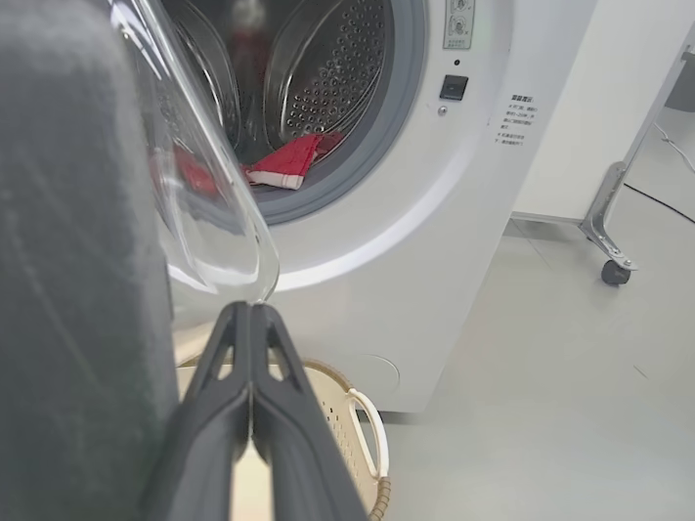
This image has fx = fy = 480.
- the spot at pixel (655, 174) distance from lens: 189.2 cm
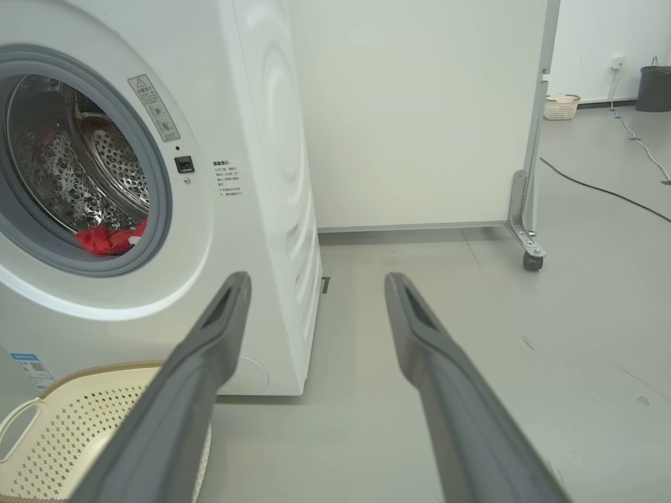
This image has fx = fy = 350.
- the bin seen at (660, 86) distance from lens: 222.1 cm
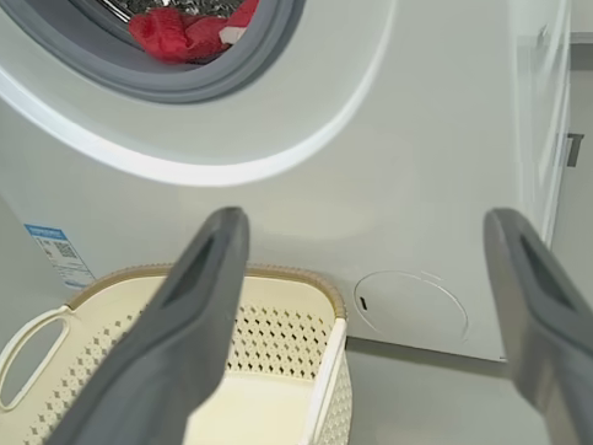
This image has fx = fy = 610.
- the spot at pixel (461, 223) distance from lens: 47.2 cm
